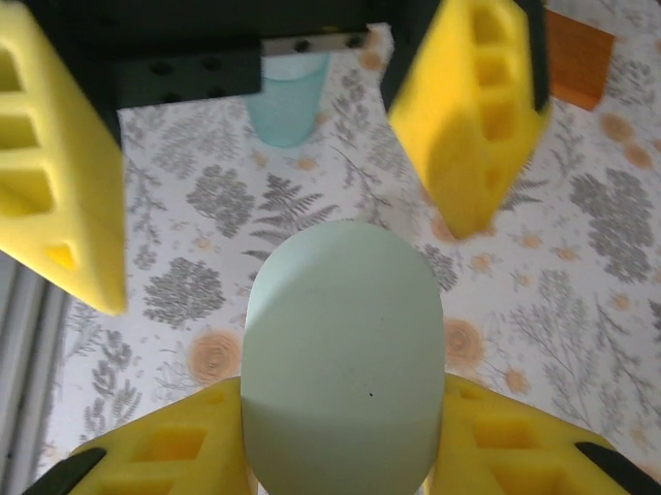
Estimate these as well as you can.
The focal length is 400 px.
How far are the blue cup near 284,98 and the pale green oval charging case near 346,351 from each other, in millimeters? 278 millimeters
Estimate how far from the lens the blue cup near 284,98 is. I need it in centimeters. 31.5 centimeters
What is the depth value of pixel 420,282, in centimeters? 8.0 centimeters
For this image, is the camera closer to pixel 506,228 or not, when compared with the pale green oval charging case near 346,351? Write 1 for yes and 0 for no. 0
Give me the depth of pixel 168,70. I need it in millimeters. 122 millimeters
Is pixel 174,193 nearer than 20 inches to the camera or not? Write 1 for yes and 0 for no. 1
